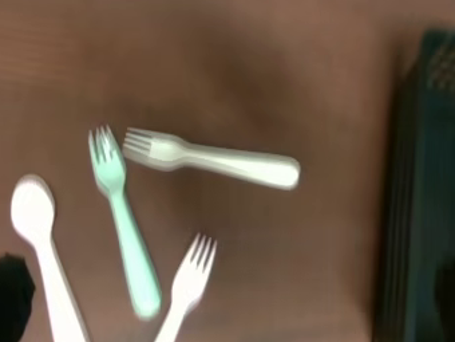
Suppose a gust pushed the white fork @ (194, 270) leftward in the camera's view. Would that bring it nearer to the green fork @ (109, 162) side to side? Yes.
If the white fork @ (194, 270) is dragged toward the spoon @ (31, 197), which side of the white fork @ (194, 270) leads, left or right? Left.
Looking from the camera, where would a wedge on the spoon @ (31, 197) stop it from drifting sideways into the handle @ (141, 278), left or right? Right.
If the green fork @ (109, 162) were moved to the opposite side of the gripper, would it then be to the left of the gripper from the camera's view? No.
